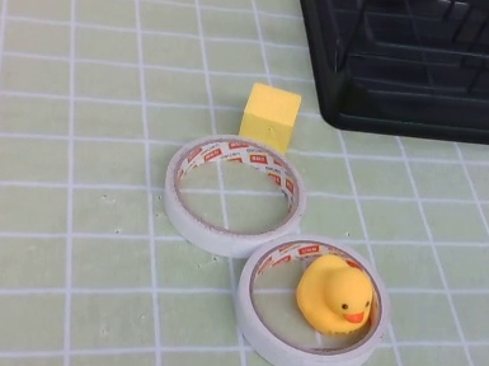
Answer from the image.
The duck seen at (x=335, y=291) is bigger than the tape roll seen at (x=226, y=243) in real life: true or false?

false

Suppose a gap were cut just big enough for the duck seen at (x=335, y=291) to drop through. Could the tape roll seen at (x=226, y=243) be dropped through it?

no

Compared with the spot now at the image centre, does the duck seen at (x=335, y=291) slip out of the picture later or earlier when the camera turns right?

later

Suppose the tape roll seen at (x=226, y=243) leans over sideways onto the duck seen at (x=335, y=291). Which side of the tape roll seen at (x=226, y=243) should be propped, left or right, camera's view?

right

